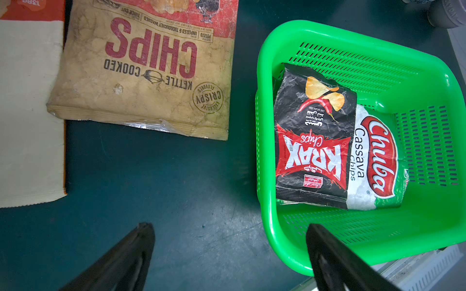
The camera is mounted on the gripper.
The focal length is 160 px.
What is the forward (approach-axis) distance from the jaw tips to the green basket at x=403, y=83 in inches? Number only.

8.7

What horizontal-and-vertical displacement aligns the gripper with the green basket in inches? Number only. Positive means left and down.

[-11.3, -1.8]

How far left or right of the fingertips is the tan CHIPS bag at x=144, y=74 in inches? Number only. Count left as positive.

4.4

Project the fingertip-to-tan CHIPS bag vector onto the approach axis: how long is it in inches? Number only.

6.5

